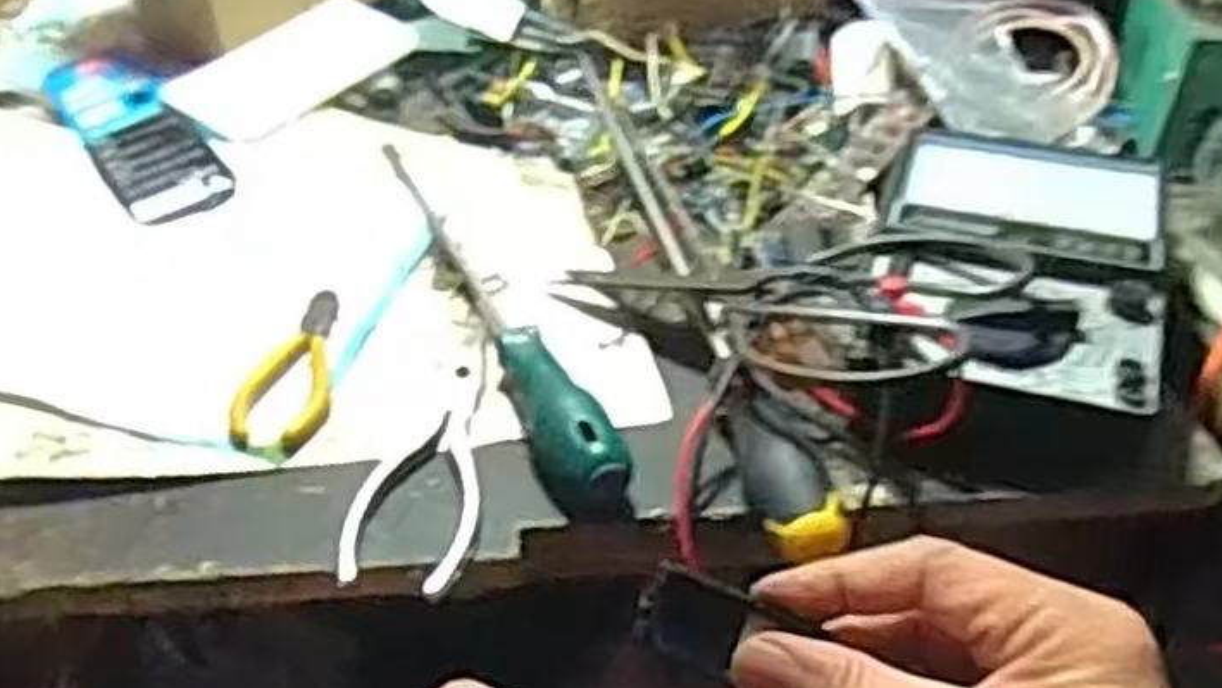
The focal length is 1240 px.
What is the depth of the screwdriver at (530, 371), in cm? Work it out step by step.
Edge pixels: (394, 148), (574, 522)
Real span parallel to the image plane ≈ 18.3 cm
Apparent span = √((574 − 394)² + (522 − 148)²) = 415 px
Depth = focal length × real span ÷ apparent span = 1240 × 18.3 ÷ 415 = 54.7 cm
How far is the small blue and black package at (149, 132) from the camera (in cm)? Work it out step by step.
Edge pixels: (77, 59), (195, 214)
Real span parallel to the image plane ≈ 10.7 cm
Apparent span = √((195 − 77)² + (214 − 59)²) = 195 px
Depth = focal length × real span ÷ apparent span = 1240 × 10.7 ÷ 195 = 68.0 cm
